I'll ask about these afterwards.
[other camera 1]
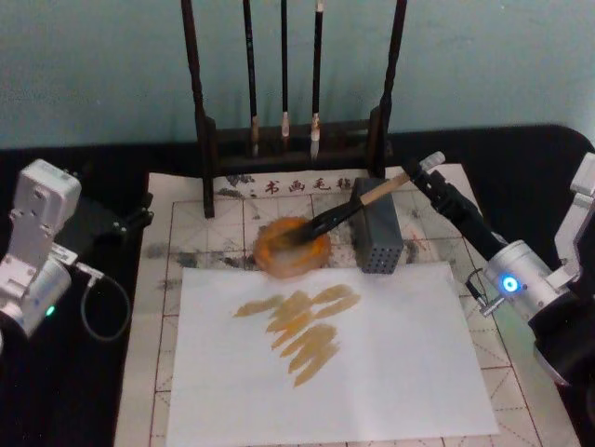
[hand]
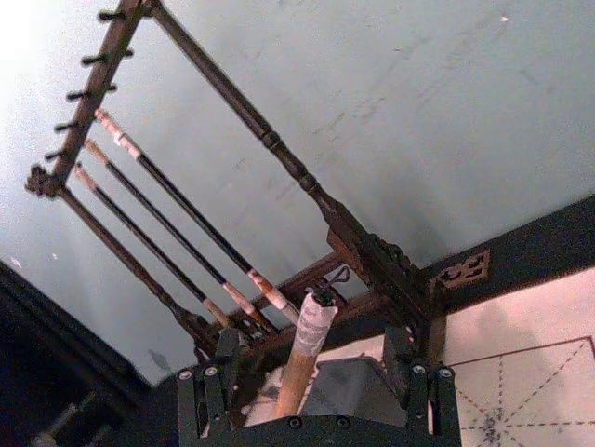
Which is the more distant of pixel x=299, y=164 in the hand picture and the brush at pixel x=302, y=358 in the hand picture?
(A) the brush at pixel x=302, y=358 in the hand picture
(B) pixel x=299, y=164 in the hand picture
B
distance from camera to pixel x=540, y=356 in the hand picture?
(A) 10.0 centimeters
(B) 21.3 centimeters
B
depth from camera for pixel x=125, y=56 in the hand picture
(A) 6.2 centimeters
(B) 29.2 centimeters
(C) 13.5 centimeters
B
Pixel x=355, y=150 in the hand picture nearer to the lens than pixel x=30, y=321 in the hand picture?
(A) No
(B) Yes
B
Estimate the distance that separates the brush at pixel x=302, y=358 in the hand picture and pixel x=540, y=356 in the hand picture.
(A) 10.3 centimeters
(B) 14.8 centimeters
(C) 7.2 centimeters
B
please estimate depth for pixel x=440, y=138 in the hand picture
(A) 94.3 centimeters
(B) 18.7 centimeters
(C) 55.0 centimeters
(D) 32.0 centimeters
D
